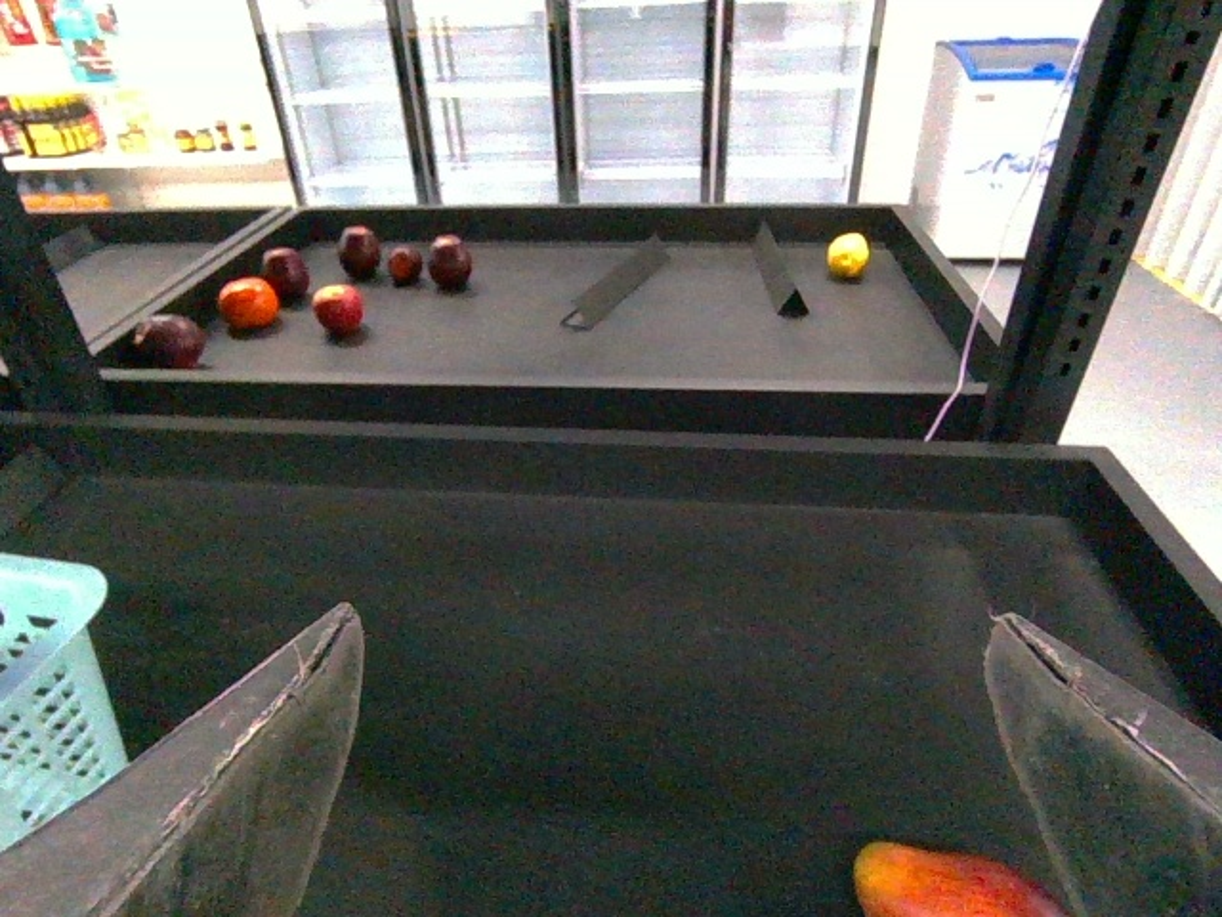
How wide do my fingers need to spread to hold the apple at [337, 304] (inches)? approximately 2.8 in
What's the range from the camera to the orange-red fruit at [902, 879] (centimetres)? approximately 44.3 cm
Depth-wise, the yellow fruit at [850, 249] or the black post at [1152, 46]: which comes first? the black post
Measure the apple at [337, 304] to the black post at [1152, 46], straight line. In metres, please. approximately 0.991 m
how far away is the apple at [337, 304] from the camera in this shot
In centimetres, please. approximately 112.6 cm
